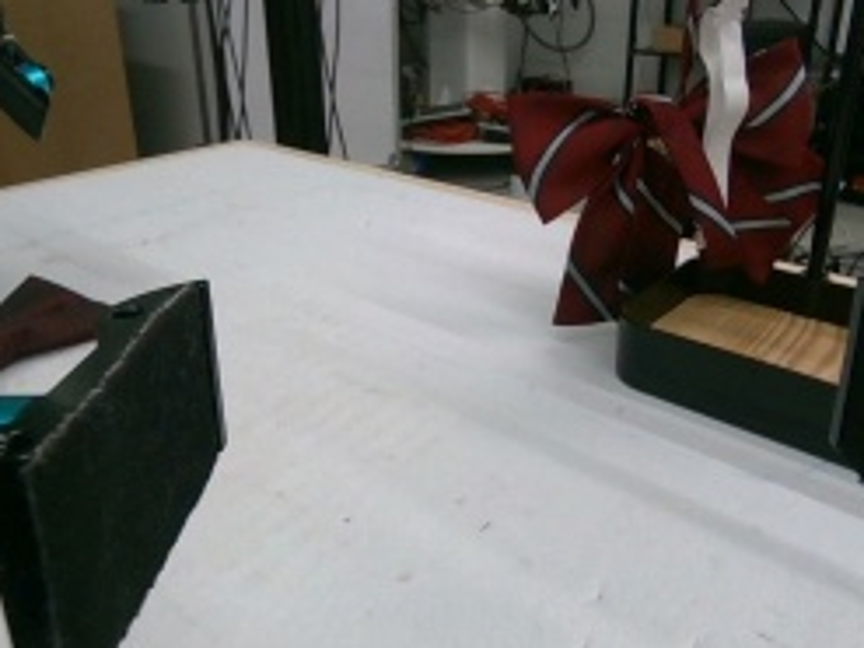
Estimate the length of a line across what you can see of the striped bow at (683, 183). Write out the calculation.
Actual size ≈ 12.8 cm
Opposite edges: (539, 212), (817, 157)
Apparent size = √((817 − 539)² + (212 − 157)²) = 283 px
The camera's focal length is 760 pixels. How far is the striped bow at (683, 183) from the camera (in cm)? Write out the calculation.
Depth = focal length × actual size / apparent size = 760 × 12.8 / 283 = 34.4 cm
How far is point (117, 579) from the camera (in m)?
0.070
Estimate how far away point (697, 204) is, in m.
0.310
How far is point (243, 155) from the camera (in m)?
0.694
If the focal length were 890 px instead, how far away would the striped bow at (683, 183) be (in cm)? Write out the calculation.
Depth = focal length × actual size / apparent size = 890 × 12.8 / 283 = 40.3 cm
